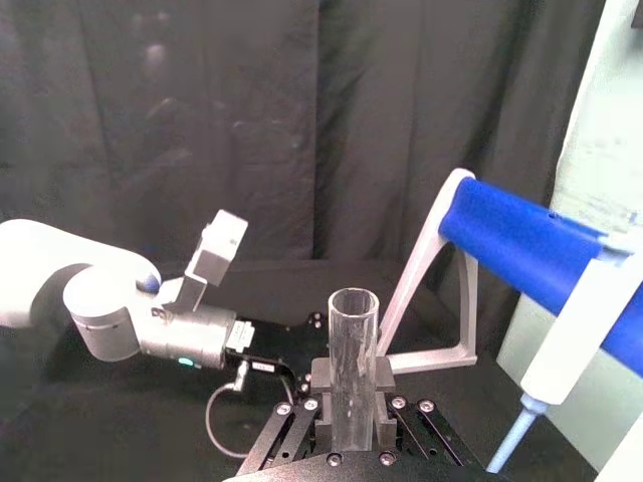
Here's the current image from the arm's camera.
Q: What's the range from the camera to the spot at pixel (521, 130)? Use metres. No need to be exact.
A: 0.77
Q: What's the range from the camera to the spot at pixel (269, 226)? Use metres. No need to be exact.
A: 0.80
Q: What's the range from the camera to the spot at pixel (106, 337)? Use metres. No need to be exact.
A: 0.37
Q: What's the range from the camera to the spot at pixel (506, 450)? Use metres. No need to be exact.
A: 0.30
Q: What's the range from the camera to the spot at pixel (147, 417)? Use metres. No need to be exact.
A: 0.44
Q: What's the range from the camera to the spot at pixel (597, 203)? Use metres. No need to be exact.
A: 0.74
